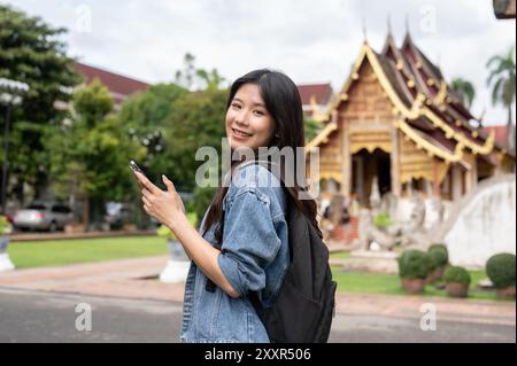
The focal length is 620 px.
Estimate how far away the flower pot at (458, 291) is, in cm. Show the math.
Endpoints: (445, 288), (468, 291)
Real span ~ 36.6 cm
Span in pixels = sqrt((468 - 445)**2 + (291 - 288)**2) = 23 px
Distance from the camera = focal length * real span / span in pixels = 620 * 36.6 / 23 = 986.6 cm
